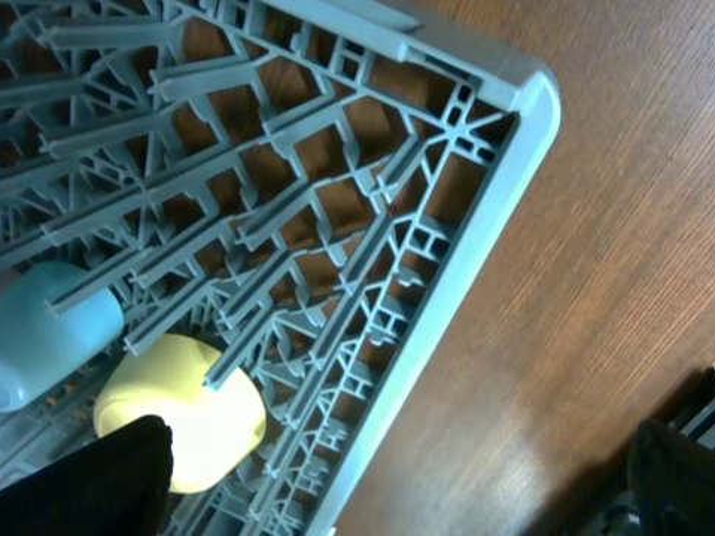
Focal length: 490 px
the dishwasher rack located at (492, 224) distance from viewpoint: 10.6in
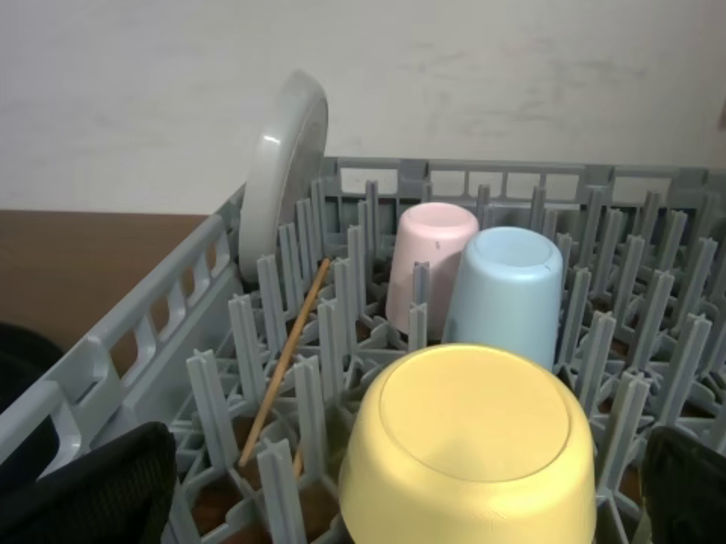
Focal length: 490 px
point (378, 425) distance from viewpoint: 7.8in
